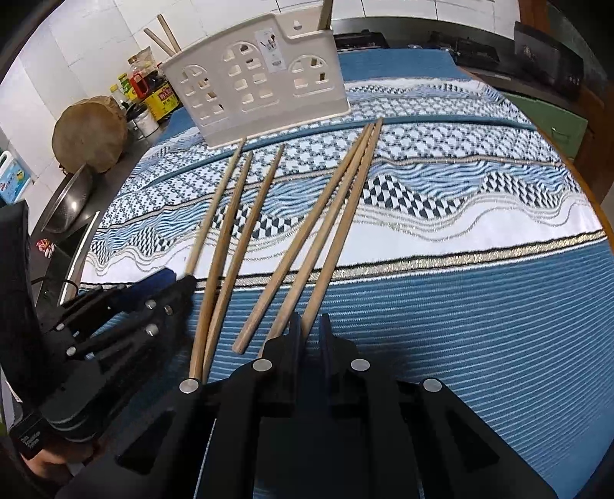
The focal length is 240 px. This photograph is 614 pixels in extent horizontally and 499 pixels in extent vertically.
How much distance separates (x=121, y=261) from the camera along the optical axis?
0.724 ft

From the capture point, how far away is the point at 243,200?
7.97 inches

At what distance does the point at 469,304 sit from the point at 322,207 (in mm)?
121

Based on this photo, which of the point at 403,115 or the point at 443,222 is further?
the point at 403,115

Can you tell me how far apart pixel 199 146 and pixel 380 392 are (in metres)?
0.357

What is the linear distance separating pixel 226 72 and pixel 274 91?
0.058 m

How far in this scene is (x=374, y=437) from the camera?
0.046 m

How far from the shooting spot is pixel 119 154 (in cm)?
52.2

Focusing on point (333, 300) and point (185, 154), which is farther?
point (185, 154)

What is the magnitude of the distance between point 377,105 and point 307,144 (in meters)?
0.107

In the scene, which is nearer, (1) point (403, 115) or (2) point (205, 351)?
(2) point (205, 351)

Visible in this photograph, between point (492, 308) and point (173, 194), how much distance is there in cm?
32.6

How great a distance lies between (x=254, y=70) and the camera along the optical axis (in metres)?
0.180

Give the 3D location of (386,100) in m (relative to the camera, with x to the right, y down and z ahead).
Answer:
(0.099, -0.200, 0.232)

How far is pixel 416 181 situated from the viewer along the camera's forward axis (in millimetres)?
164

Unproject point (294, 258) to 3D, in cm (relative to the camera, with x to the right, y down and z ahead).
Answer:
(-0.8, -0.2, 15.7)

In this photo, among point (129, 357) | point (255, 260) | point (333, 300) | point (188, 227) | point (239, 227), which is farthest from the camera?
point (188, 227)

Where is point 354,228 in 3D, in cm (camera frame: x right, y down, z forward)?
(3.3, -2.2, 15.7)

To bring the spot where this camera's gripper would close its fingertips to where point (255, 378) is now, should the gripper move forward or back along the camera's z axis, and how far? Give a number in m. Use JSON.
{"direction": "back", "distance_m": 0.058}

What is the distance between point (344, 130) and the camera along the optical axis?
0.720 ft

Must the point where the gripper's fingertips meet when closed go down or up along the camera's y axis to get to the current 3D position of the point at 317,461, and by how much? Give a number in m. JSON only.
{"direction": "down", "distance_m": 0.070}

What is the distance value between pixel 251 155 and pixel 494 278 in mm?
250

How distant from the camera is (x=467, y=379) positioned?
0.093 metres

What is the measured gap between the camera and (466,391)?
0.090m

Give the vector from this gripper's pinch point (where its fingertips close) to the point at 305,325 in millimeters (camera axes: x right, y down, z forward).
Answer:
(-2, 0, 1)

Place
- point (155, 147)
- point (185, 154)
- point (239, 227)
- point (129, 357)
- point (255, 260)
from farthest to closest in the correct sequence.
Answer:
point (155, 147) > point (185, 154) > point (239, 227) > point (255, 260) > point (129, 357)

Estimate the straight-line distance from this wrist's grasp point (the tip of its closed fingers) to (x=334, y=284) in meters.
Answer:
0.030
